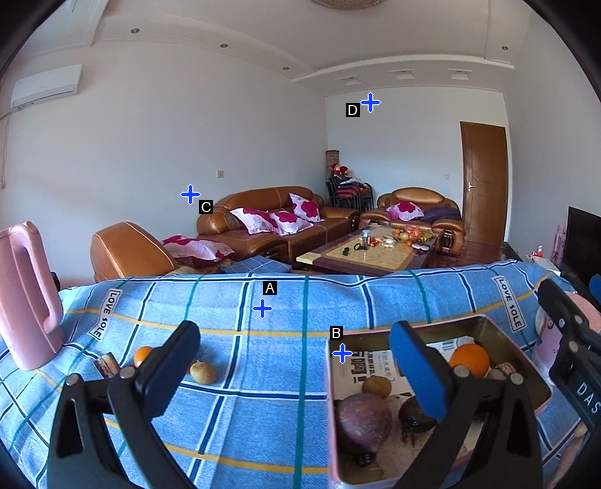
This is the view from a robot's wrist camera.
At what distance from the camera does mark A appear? Somewhere near 0.28 metres.
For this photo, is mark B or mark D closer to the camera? The closer one is mark B.
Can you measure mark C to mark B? 2.47 metres
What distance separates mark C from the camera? 2.25 metres from the camera.
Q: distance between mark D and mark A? About 4.56 metres apart.
